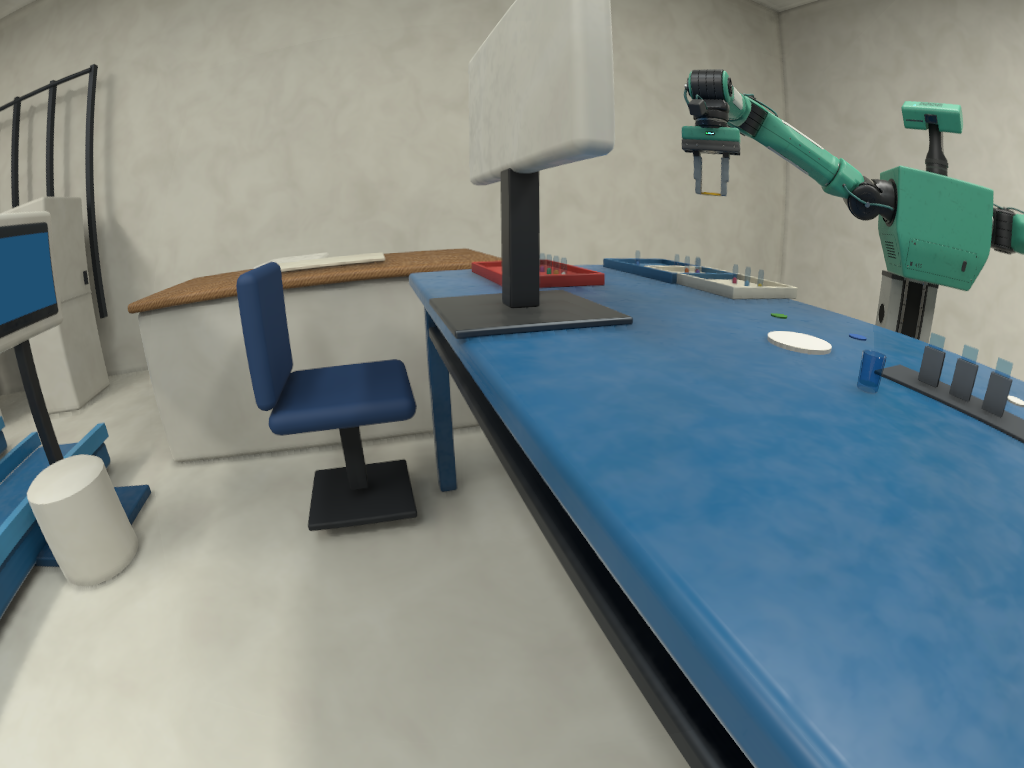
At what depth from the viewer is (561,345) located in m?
0.678

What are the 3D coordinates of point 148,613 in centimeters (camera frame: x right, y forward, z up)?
(-117.6, 103.6, -74.2)

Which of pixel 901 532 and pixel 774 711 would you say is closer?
pixel 774 711

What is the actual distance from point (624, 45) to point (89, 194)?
5.248 metres

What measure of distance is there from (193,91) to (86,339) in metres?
2.304

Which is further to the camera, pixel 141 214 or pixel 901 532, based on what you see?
pixel 141 214

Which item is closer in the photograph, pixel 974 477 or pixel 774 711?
pixel 774 711

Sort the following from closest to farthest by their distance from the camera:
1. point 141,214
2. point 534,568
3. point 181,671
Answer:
point 181,671 < point 534,568 < point 141,214

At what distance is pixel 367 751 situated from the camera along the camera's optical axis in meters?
0.776

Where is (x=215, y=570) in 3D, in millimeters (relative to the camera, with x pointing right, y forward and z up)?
(-1029, 1284, -647)

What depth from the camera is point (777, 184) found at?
4.817m

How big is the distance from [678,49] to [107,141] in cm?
579.3

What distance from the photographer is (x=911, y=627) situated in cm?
16.2

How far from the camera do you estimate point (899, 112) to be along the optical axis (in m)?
3.003

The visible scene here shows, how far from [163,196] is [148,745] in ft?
13.417

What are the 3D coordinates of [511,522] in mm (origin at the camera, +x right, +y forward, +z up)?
(-2, 1631, -504)

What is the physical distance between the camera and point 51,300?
118.4 centimetres

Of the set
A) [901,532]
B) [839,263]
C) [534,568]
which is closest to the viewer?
[901,532]

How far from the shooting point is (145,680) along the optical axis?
80.7cm

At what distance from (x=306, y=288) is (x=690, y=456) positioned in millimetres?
1923

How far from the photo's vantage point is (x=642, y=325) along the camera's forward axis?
0.800m

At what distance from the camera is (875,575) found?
20.7 centimetres

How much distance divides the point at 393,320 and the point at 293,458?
0.830m
